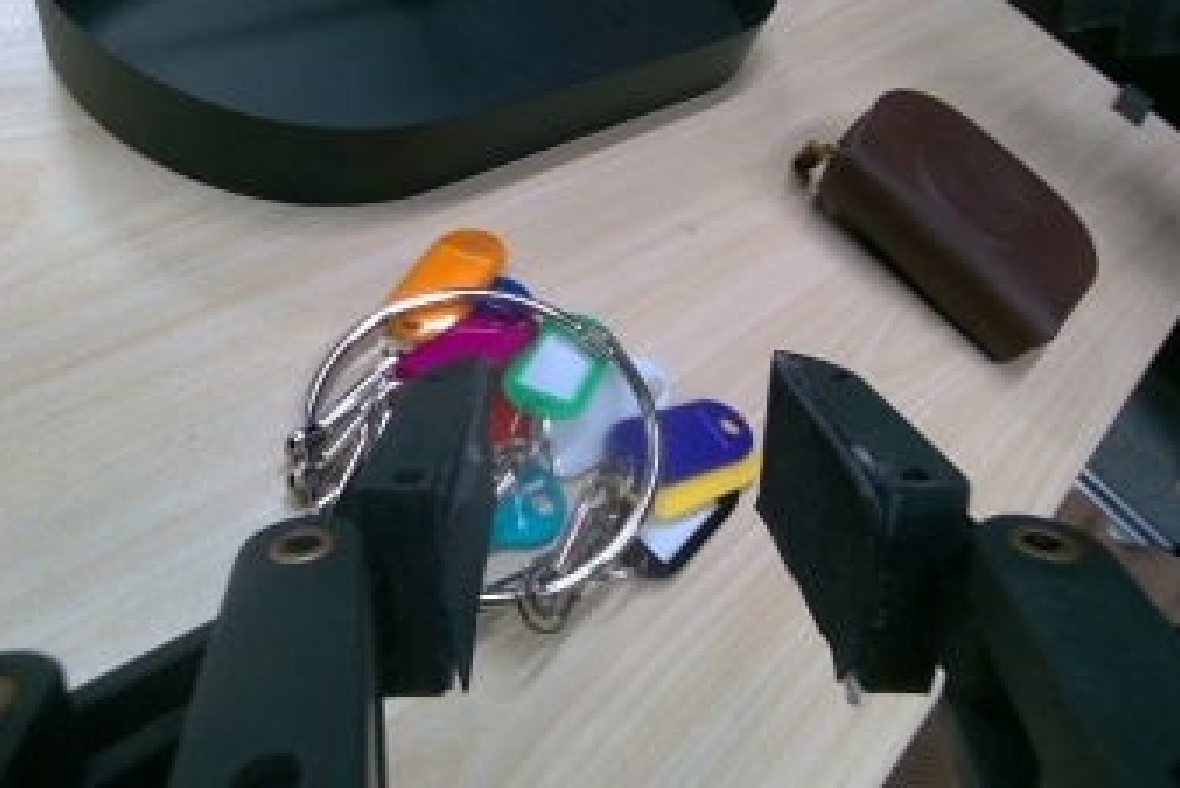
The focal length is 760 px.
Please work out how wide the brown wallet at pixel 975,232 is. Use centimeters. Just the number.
10.0

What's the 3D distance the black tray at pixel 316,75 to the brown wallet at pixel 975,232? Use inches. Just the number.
9.2

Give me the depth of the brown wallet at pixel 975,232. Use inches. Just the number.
10.6

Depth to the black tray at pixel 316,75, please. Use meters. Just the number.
0.251

